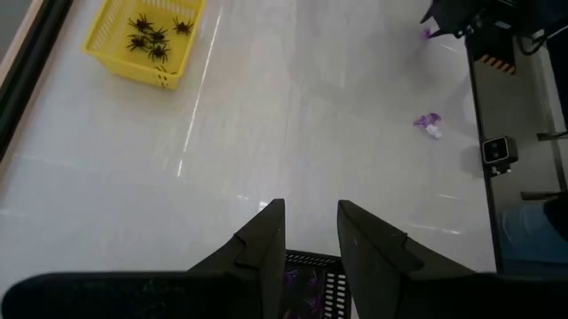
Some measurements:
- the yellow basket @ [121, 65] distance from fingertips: 35 cm.
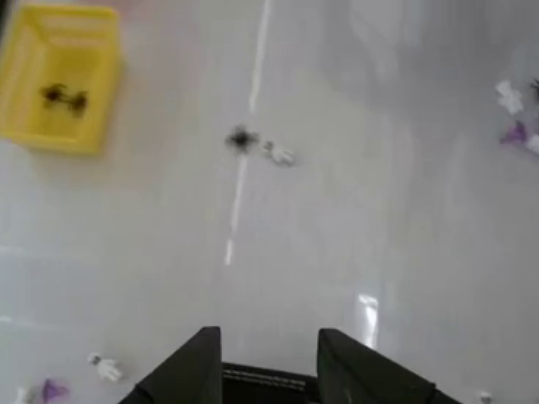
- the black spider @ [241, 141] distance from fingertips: 41 cm.
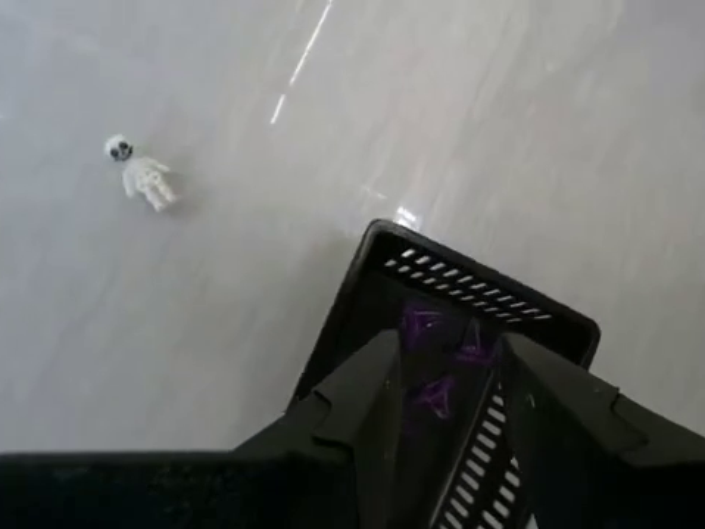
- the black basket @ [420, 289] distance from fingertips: 13 cm.
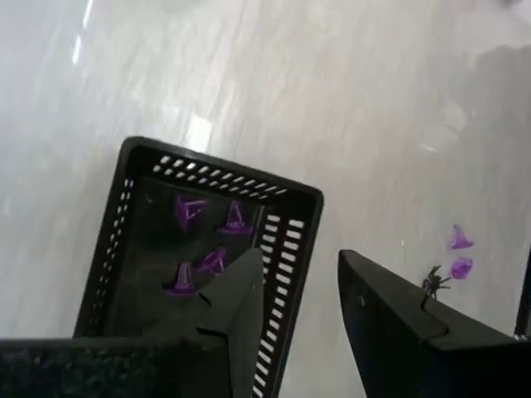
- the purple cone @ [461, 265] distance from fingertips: 29 cm.
